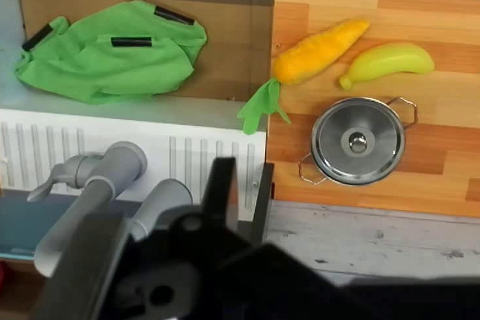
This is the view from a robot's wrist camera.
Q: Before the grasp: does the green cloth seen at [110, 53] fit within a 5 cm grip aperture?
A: no
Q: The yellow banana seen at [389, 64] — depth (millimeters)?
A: 489
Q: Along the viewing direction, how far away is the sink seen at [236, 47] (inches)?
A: 24.0
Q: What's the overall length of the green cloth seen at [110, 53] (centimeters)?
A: 24.2
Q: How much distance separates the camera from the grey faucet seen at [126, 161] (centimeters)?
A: 53.4
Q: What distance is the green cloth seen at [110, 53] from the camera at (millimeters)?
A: 595
